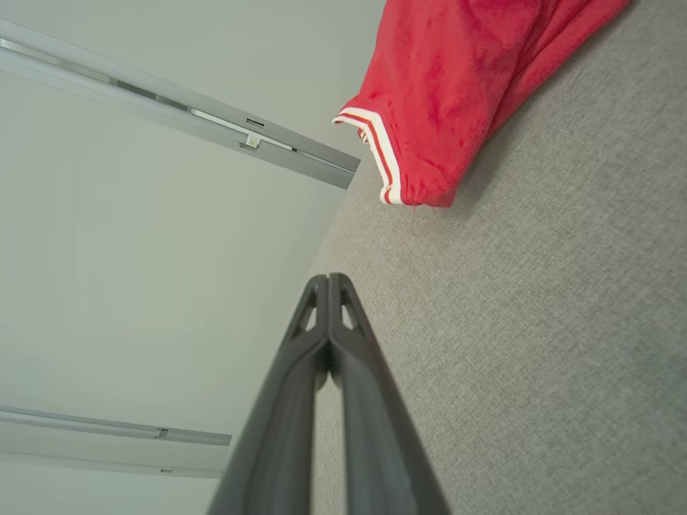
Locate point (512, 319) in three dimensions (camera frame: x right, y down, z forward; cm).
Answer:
(7.4, 2.7, 15.8)

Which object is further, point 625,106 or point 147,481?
point 147,481

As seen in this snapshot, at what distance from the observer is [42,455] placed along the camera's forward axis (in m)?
0.80

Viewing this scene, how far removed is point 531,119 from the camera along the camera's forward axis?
18.3 centimetres

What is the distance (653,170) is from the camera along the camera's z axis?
0.13 m

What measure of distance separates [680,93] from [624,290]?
0.237 ft

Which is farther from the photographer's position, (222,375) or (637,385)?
(222,375)

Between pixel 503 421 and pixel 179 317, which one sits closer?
pixel 503 421

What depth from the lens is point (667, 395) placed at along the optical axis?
10.9cm

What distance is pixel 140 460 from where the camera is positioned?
893mm

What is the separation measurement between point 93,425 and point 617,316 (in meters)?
1.08

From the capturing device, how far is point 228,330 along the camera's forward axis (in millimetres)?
786

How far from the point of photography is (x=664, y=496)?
0.10 metres

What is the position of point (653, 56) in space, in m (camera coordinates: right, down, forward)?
(0.118, -0.076, 0.141)

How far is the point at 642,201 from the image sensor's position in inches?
5.16

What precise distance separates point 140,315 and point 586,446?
796 mm

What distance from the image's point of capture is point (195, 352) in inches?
30.98

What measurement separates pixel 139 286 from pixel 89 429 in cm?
45.5

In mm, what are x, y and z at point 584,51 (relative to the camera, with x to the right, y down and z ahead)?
(108, -92, 168)

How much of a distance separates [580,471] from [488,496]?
0.130 ft

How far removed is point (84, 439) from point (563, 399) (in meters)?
1.10
